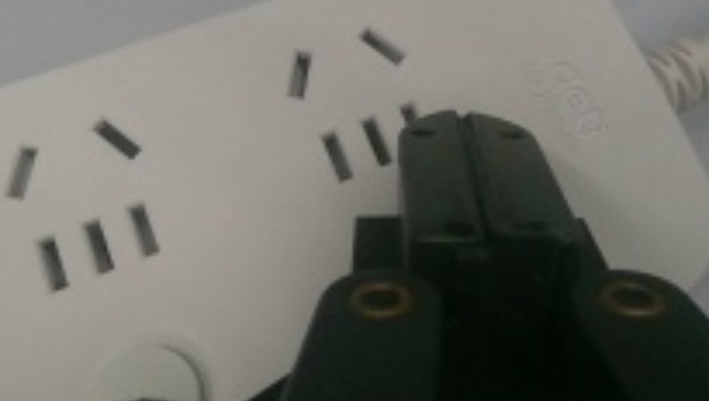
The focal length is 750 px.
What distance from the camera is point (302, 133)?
0.115 meters

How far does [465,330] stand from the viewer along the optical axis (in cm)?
7.8

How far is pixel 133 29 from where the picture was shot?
14.9 centimetres

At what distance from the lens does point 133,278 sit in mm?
108

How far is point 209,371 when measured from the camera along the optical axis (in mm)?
106

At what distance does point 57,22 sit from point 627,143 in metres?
0.110

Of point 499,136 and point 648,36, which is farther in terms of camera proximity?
point 648,36

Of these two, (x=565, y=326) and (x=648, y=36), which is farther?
(x=648, y=36)

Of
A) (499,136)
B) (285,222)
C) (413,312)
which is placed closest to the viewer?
(413,312)

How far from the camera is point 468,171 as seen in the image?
0.284 ft

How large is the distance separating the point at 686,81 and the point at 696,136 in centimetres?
2.4

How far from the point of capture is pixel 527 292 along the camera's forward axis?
7.7 centimetres

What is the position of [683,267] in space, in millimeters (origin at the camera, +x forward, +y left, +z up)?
(113, -49, -10)

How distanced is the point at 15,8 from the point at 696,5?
0.471 feet

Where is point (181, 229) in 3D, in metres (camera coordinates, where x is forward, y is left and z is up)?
(0.110, 0.025, -0.004)

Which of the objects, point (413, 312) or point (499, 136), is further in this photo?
point (499, 136)

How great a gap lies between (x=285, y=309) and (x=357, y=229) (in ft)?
0.064

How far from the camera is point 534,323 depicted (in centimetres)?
7.8

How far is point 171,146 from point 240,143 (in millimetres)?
10

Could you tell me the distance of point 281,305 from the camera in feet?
0.356

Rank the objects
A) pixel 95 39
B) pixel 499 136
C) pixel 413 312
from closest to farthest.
pixel 413 312 < pixel 499 136 < pixel 95 39

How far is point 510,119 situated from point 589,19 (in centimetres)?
2.4

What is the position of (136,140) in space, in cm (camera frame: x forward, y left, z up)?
(11.3, 3.3, 0.9)
